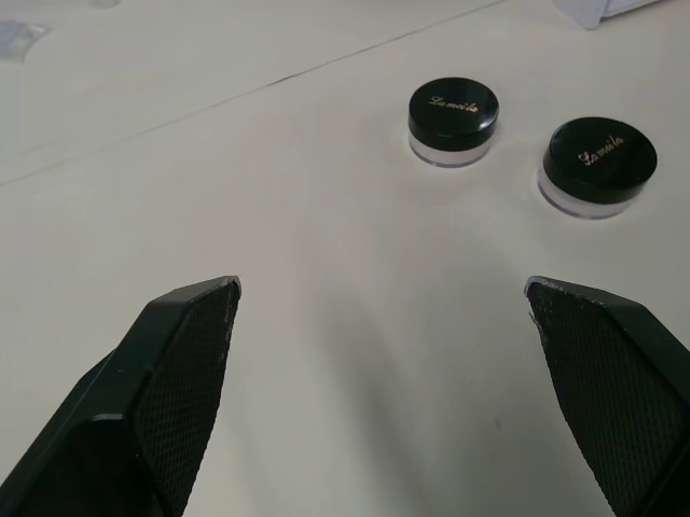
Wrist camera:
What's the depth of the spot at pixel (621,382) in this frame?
~68 millimeters
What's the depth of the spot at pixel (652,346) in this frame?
~65 millimeters
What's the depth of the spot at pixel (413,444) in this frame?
~181 millimeters
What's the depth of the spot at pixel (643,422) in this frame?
~63 millimeters
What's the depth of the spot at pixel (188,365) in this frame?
~70 millimeters
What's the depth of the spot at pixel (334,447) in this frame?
~185 millimeters
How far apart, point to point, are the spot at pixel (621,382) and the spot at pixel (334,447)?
~142 millimeters
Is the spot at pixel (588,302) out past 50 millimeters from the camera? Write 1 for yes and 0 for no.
1
